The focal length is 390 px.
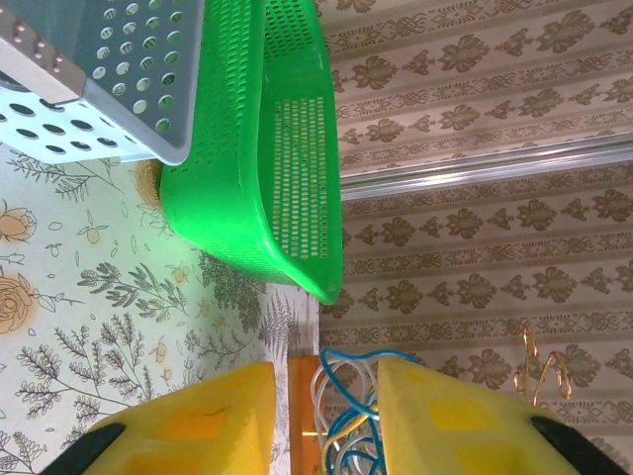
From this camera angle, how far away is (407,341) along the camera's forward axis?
0.723 m

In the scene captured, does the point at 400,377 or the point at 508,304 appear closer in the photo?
the point at 400,377

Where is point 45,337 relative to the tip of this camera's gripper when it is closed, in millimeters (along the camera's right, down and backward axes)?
(-143, 17, -102)

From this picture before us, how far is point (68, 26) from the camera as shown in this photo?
22.6cm

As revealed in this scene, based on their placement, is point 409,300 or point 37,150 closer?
point 37,150

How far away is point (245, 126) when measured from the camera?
24.6 centimetres

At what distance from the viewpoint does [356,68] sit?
0.592 metres

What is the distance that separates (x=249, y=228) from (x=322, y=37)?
1.292ft

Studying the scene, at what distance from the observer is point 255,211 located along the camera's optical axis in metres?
0.240

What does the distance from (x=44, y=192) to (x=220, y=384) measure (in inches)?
7.38

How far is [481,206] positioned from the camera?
78.7 cm

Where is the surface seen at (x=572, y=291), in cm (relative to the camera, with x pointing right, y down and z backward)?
(45.2, 9.5, -68.3)

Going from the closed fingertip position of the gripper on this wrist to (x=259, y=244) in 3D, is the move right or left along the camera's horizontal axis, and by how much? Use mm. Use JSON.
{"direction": "left", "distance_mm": 41}

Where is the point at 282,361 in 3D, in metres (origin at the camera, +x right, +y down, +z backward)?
(-0.050, 0.165, -0.514)

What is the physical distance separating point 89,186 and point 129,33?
0.095 metres

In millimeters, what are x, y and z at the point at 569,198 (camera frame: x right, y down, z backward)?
(487, -78, -745)

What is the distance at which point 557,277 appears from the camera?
698 mm

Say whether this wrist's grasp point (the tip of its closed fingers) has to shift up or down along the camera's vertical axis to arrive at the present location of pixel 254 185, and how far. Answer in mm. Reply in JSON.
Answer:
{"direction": "up", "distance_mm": 67}

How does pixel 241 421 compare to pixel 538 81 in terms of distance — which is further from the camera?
pixel 538 81

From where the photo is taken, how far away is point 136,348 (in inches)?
10.17

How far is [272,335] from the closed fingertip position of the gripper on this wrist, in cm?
41.1

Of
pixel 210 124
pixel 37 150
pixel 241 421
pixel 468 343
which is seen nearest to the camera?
pixel 241 421

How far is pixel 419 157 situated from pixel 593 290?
0.401m

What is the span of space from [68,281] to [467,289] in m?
0.672

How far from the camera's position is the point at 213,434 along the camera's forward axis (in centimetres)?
6.5

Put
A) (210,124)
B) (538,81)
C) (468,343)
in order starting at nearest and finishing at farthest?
(210,124)
(538,81)
(468,343)

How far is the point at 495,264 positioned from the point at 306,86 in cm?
48.1
